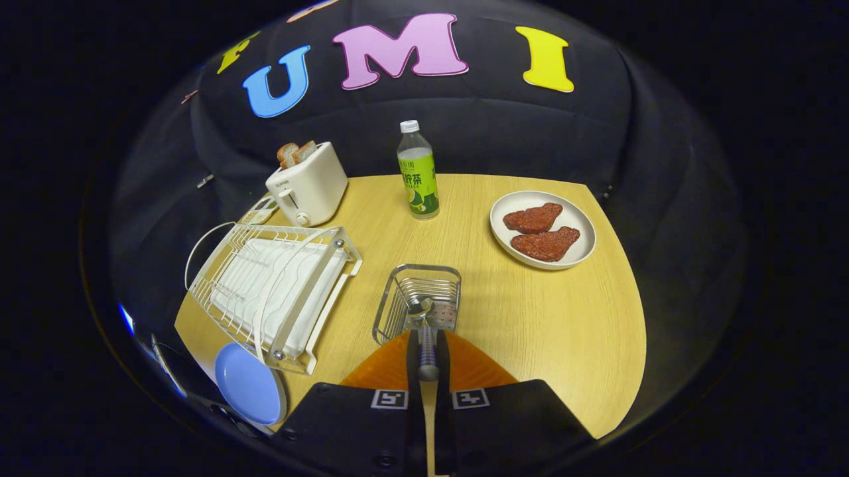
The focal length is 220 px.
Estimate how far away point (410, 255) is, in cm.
37.2
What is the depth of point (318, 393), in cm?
5.7
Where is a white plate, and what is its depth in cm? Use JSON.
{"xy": [584, 232], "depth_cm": 33.9}
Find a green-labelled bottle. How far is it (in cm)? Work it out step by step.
Pixel: (417, 173)
Edges: (401, 172), (435, 166)
Size in pixels = sqrt((435 - 401)^2 + (172 - 166)^2) = 35 px
Physical size ≈ 6.0 cm
Depth = focal length * physical size / size in pixels = 220 * 6.0 / 35 = 37.7 cm
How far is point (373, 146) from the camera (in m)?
0.595
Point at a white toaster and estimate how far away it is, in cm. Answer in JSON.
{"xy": [309, 181], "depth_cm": 38.5}
